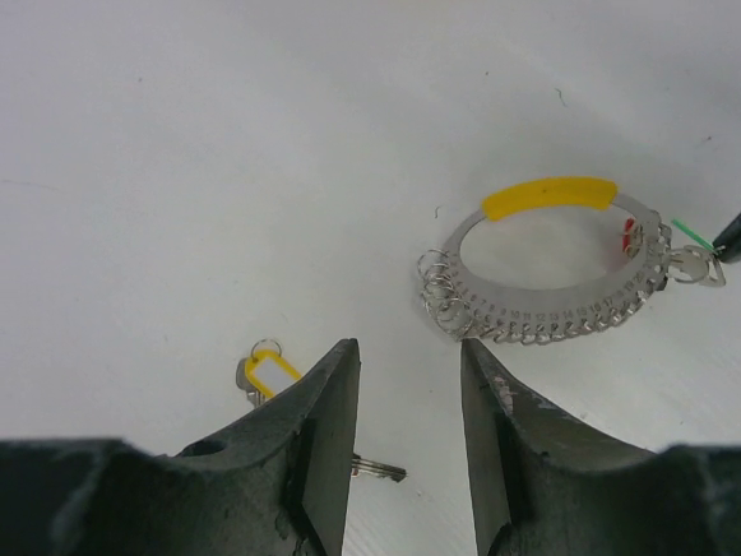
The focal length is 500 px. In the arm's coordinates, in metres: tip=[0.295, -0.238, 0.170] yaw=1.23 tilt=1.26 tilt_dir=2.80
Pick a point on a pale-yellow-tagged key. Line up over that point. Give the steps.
Pale-yellow-tagged key: pixel (268, 373)
Where the gripper would land: (411, 414)
Gap right in the picture ≈ -0.086 m
Gap up in the picture ≈ 0.025 m
Picture right, in the arm's axes = (cos(yaw), sin(yaw)) = (cos(1.23), sin(1.23)) = (0.334, 0.942)
Picture up, in the arm's axes = (-sin(yaw), cos(yaw)) = (-0.942, 0.334)
Move = gap right × picture right + gap up × picture up = -0.086 × (0.334, 0.942) + 0.025 × (-0.942, 0.334) = (-0.052, -0.073) m
Target = tip + move = (0.295, -0.238) + (-0.052, -0.073) = (0.243, -0.311) m
Distance to move = √((-0.052)² + (-0.073)²) = 0.090 m
Lined up to begin with (within 0.02 m)? 0.090 ≥ 0.02, so no
